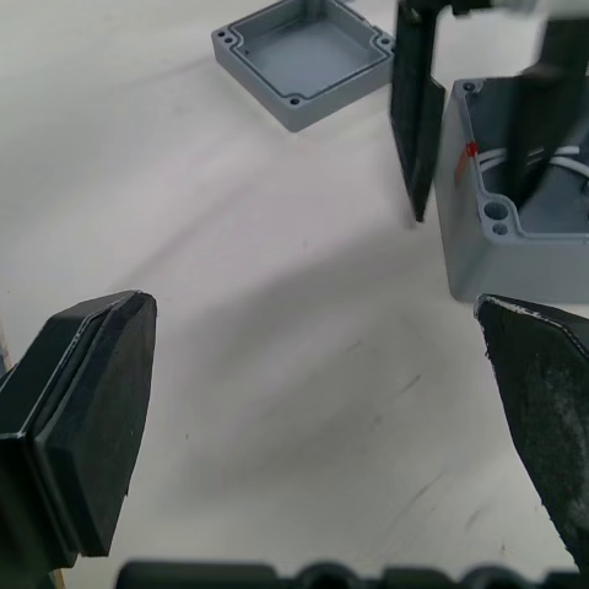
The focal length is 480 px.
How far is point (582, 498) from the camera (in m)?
0.069
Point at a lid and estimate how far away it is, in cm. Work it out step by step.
Location: (302, 55)
Edges: (244, 87), (367, 22)
Apparent size = √((367 − 244)² + (87 − 22)²) = 139 px
Physical size ≈ 7.2 cm
Distance = focal length × physical size / apparent size = 480 × 7.2 / 139 = 24.9 cm
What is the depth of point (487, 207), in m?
0.158
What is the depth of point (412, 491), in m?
0.146
